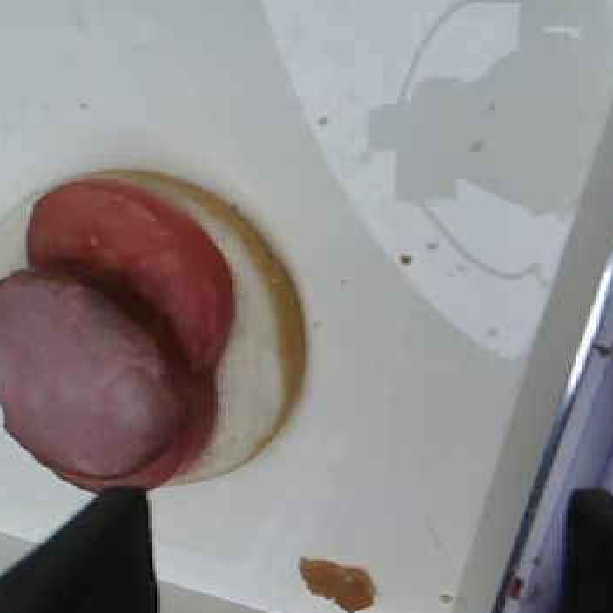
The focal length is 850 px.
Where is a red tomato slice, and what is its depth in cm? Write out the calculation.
Pixel: (105, 225)
Edge pixels: (44, 196), (233, 318)
Apparent size = √((233 - 44)² + (318 - 196)²) = 225 px
True size ≈ 5.5 cm
Depth = focal length × true size / apparent size = 850 × 5.5 / 225 = 20.8 cm
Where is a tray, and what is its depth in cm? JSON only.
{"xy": [427, 107], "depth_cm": 20.7}
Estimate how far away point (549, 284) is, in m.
0.217
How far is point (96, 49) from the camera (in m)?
0.219
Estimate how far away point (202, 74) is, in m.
0.215
